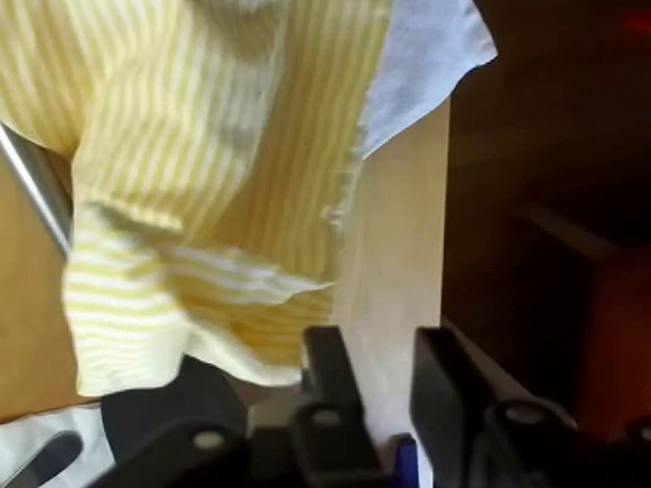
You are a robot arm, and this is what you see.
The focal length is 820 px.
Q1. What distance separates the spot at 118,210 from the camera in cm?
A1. 32.9

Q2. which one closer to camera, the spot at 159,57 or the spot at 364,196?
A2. spot at 159,57

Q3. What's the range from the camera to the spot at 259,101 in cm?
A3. 36.1

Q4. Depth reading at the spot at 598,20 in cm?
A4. 148.2

